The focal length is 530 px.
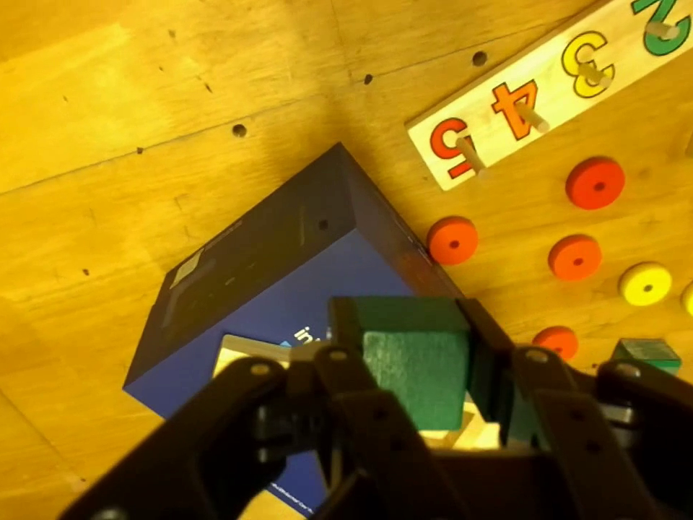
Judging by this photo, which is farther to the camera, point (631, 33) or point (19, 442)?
point (19, 442)

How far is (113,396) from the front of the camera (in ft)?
1.560

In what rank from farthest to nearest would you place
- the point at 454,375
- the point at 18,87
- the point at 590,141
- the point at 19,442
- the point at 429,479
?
the point at 19,442 → the point at 590,141 → the point at 18,87 → the point at 454,375 → the point at 429,479

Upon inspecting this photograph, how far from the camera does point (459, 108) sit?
0.339 m

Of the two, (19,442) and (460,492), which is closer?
(460,492)

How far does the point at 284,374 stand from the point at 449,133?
0.261 metres

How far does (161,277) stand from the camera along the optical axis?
0.408m

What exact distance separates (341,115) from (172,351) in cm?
18.3

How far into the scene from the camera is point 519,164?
377 mm

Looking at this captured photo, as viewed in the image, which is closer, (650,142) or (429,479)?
(429,479)

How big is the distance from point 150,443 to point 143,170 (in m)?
0.301

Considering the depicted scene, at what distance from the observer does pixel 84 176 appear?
0.358 m

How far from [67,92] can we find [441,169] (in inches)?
9.75

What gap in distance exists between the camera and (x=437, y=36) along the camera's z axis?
1.069ft

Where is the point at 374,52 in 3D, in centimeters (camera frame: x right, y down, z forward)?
(1.7, -12.7, 32.8)

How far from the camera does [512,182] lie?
38.4 centimetres

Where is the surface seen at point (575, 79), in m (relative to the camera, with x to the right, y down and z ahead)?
(0.139, -0.110, 0.334)

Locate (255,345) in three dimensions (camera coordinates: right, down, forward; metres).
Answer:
(-0.049, 0.046, 0.284)

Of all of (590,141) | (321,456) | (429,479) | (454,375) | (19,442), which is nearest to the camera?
(429,479)

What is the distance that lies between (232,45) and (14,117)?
0.500 ft

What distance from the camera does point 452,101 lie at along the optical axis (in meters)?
0.337

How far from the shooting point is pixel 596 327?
46.3cm

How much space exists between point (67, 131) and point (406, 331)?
29.8 centimetres
